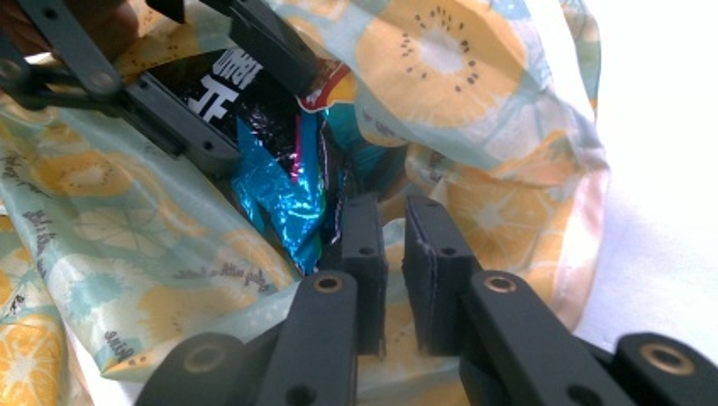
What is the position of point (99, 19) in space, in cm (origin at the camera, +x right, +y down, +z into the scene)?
(-11.4, -8.0, 16.0)

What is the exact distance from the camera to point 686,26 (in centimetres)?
23.6

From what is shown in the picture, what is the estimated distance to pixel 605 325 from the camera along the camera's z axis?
0.140 meters

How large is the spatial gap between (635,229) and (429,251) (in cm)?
13.6

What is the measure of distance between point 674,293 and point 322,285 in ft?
0.491

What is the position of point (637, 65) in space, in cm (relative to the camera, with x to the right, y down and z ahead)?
(16.9, -8.4, 22.2)

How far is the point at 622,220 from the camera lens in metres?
0.164

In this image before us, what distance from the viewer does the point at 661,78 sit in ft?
0.695

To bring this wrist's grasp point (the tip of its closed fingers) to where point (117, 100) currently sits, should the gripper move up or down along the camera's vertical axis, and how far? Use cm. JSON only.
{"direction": "up", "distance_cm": 4.5}

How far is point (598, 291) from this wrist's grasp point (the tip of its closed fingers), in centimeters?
10.0

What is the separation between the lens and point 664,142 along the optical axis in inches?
7.25

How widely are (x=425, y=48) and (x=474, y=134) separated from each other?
31 millimetres

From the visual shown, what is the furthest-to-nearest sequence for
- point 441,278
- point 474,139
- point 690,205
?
point 690,205 → point 474,139 → point 441,278

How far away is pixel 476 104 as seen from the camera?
0.110 metres

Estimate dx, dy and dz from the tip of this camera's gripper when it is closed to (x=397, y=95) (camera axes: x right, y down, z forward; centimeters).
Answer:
(0.3, -3.9, 0.1)

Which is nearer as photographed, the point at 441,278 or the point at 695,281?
the point at 441,278

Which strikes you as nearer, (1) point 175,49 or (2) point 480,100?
(2) point 480,100

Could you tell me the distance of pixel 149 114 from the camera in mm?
142

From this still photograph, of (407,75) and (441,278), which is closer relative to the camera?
(441,278)

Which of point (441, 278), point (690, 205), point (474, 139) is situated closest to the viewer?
point (441, 278)

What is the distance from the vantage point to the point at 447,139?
0.364ft

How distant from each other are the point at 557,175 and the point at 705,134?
0.154 meters

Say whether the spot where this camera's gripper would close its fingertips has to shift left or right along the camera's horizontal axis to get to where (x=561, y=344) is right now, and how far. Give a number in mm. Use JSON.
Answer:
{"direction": "right", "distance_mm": 21}

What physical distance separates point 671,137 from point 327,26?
18.3 cm

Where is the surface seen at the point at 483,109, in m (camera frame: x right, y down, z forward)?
(0.037, -0.028, 0.110)

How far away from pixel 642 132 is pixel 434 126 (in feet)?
0.489

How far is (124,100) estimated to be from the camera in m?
0.141
